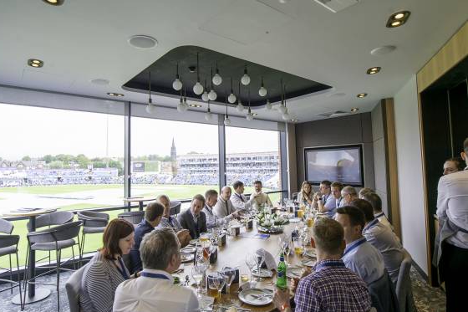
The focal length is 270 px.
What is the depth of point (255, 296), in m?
1.698
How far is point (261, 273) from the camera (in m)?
2.047
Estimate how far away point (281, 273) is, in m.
1.781
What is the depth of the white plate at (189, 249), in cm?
272.1
